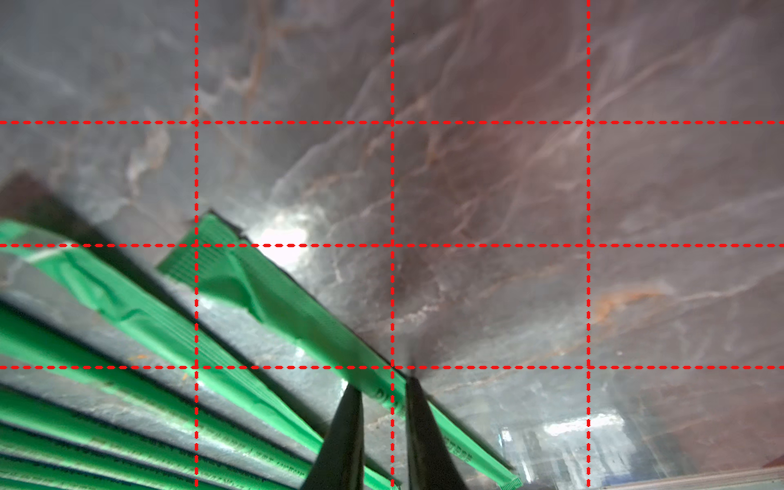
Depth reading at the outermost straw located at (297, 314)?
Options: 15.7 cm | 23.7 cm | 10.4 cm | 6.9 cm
6.9 cm
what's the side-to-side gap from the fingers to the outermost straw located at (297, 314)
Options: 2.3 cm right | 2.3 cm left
2.3 cm left
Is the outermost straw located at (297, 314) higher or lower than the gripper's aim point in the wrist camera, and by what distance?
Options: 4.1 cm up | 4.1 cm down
4.1 cm up
